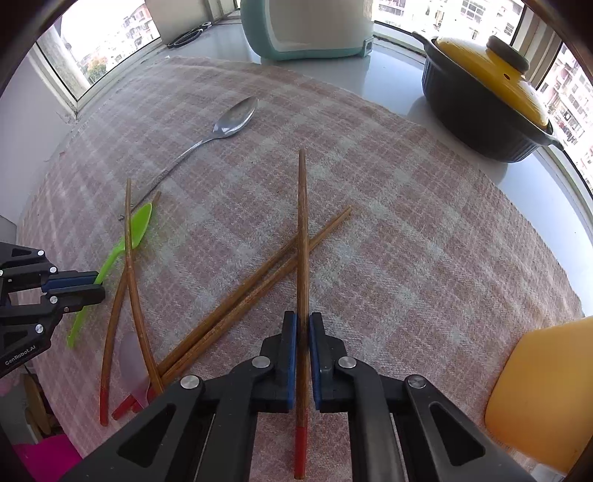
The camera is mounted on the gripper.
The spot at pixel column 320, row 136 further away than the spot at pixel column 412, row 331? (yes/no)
yes

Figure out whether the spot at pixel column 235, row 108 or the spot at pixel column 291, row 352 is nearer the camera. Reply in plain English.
the spot at pixel column 291, row 352

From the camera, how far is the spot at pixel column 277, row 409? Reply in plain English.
About 6.6 cm.

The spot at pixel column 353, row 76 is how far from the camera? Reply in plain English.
Close to 19.4 cm.

